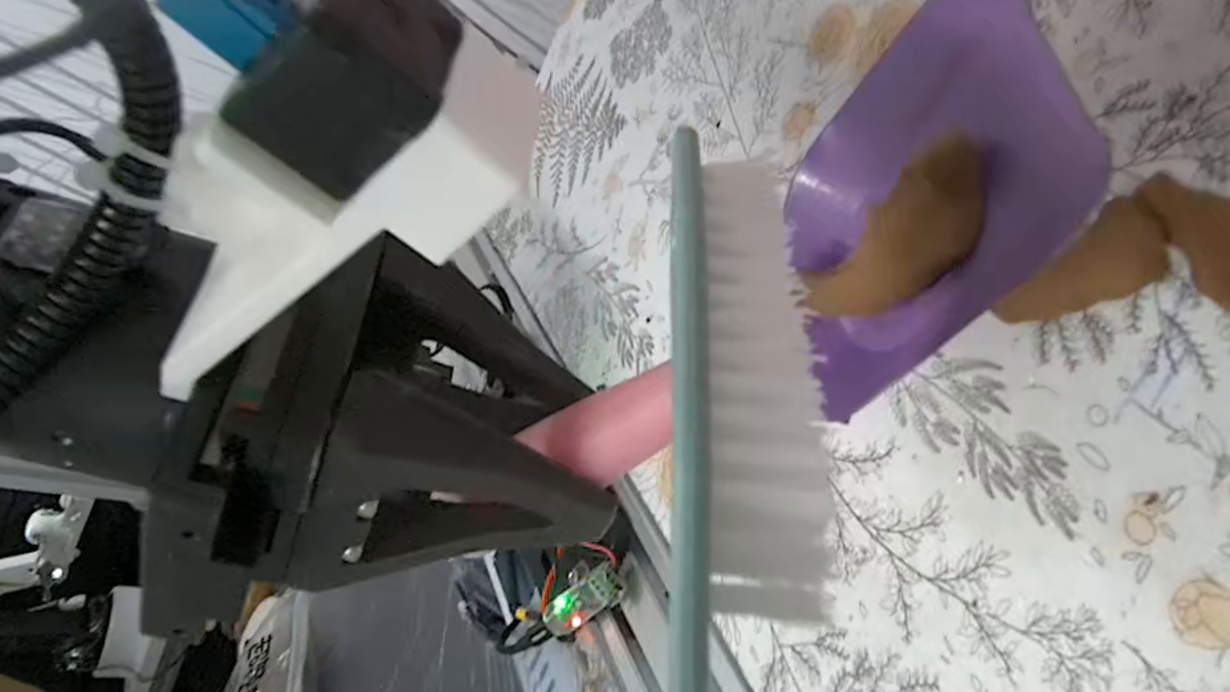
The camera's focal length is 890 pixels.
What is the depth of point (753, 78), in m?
0.455
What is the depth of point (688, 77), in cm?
50.7
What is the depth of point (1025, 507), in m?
0.281
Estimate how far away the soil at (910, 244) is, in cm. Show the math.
True size ≈ 2.1 cm
Opposite edges: (870, 207), (943, 275)
Apparent size = √((943 - 870)² + (275 - 207)²) = 100 px
Distance = focal length × true size / apparent size = 890 × 2.1 / 100 = 18.7 cm
